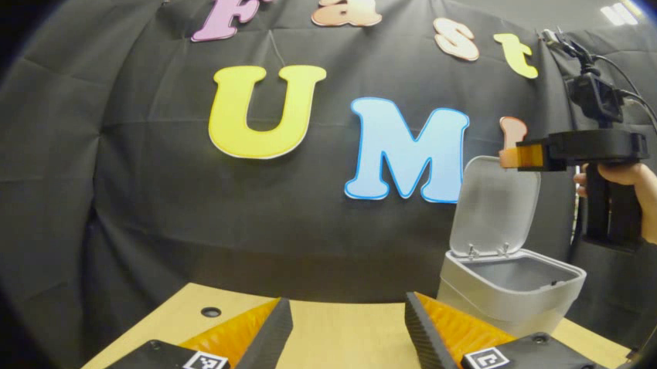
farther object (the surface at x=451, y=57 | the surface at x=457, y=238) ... the surface at x=451, y=57
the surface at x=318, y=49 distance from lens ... 28.6 in
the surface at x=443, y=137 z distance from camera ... 28.8 in
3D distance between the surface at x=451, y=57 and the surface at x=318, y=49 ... 20.1 in
